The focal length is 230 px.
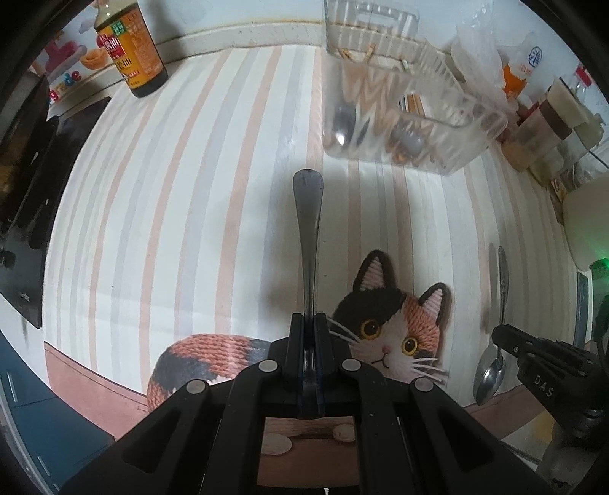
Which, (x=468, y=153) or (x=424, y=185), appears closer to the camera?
(x=468, y=153)

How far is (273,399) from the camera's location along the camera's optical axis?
2.51 inches

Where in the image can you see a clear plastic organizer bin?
(476, 126)

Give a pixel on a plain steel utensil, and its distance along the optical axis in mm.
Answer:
[308, 229], 140 mm

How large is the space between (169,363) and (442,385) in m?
0.248

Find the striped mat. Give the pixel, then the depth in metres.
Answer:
[190,209], 0.189 metres

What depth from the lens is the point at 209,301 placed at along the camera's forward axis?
0.175 meters

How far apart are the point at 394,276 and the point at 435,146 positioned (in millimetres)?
121

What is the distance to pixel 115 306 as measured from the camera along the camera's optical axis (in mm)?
169

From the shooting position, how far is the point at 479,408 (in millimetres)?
162

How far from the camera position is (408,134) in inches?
6.18

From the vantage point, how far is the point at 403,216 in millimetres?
195

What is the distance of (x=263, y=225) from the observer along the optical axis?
189mm

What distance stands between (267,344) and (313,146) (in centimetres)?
18.1

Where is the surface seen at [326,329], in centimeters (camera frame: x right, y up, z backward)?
(0.9, -3.2, -10.3)

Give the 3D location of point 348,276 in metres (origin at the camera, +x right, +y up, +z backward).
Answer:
(0.033, -0.014, -0.184)

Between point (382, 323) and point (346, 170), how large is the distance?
0.454ft

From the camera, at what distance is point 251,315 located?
17.5 cm
